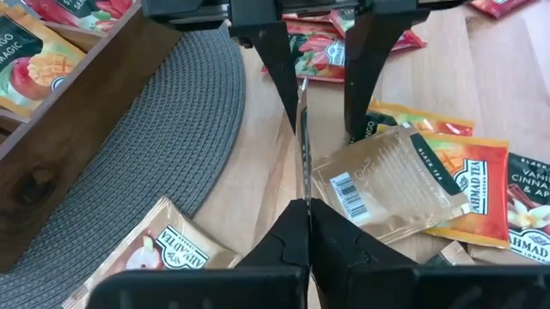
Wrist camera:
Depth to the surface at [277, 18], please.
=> 0.137 meters
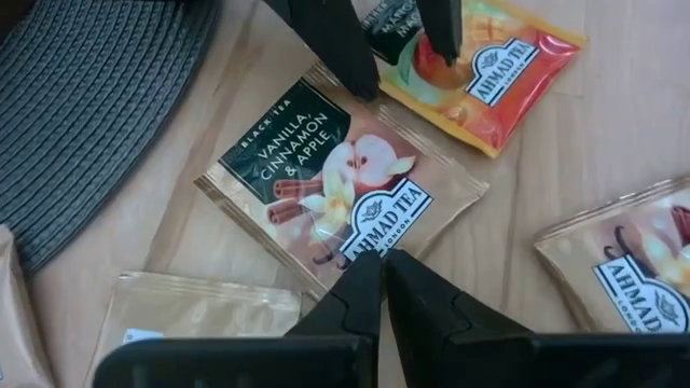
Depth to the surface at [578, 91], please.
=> 0.110 meters
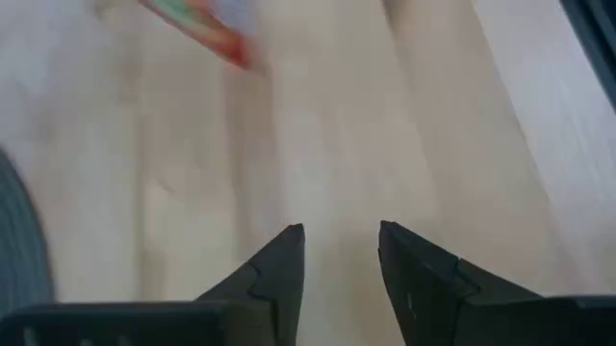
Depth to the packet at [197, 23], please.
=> 0.178 meters
